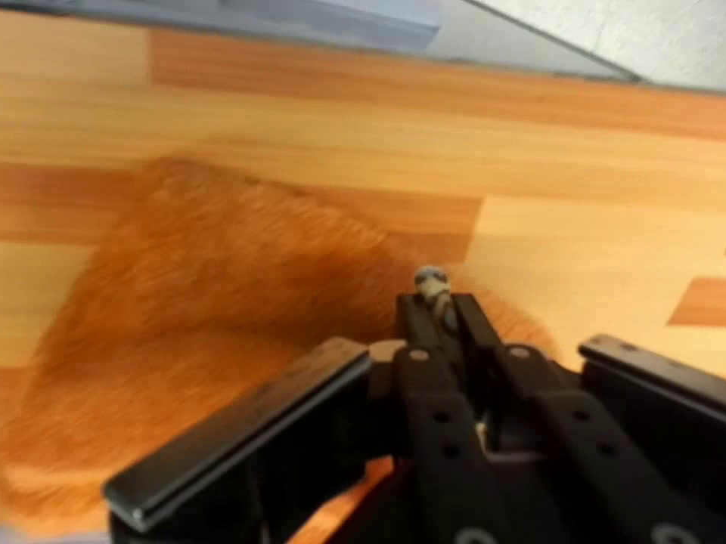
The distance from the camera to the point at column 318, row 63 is 172 millimetres.
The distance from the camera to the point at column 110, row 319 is 199 millimetres.
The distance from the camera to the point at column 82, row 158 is 177 millimetres.
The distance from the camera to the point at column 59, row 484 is 215 millimetres.
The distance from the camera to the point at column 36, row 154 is 174 millimetres.
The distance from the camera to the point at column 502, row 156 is 200 millimetres.
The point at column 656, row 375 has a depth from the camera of 114 millimetres.
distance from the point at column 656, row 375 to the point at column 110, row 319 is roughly 173 millimetres
